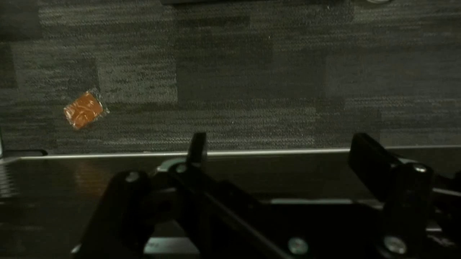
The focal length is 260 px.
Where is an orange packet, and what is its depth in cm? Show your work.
Location: (83, 110)
Edge pixels: (78, 97), (91, 122)
Apparent span = √((91 − 78)² + (122 − 97)²) = 28 px
Real span ≈ 11.0 cm
Distance = focal length × real span ÷ apparent span = 260 × 11.0 ÷ 28 = 102.1 cm
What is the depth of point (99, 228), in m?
0.080
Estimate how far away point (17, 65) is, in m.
1.045
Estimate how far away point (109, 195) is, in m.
0.095
